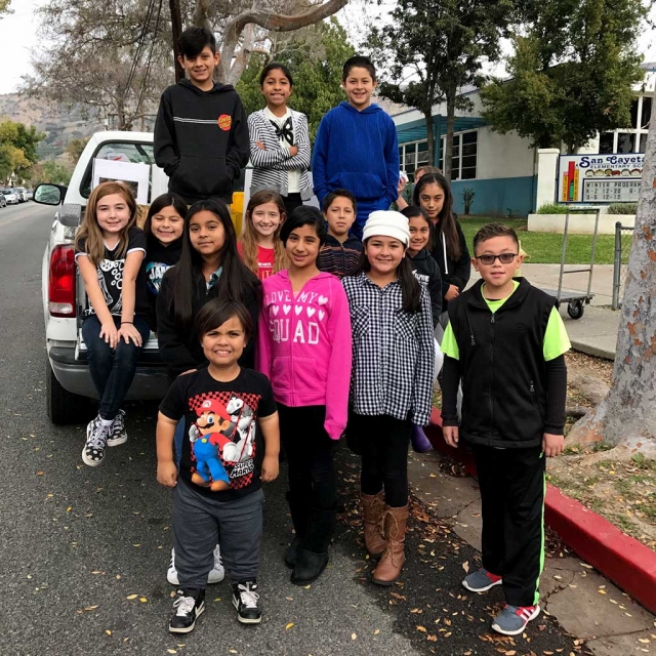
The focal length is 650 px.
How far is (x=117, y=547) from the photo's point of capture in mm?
3111

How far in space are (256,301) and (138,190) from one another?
91.7 inches

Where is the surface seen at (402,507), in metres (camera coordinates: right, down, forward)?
(0.34, 0.81, 2.94)

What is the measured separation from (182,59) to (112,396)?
2157 millimetres

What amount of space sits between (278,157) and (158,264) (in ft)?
4.61

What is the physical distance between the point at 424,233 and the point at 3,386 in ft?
12.9

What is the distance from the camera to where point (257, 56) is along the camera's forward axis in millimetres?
28469

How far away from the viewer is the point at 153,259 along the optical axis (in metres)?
3.41

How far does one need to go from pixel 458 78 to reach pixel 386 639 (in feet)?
74.4

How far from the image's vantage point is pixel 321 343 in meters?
2.79

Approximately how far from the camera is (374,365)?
2.86m

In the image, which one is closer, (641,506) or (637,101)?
(641,506)

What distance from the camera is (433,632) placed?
8.31 ft

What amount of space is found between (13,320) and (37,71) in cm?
2444

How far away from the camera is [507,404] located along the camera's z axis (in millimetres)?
2553

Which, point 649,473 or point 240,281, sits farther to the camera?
point 649,473

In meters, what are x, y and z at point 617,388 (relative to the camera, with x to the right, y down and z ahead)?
(1.70, 0.36, 3.82)

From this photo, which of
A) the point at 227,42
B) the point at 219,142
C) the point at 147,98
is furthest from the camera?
the point at 147,98

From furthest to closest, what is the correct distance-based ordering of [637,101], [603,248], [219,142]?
[637,101], [603,248], [219,142]

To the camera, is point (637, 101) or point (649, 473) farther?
point (637, 101)

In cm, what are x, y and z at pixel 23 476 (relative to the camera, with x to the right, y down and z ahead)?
(-181, 88, 387)

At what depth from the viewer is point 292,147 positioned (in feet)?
14.5

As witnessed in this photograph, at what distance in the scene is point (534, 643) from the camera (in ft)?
8.12
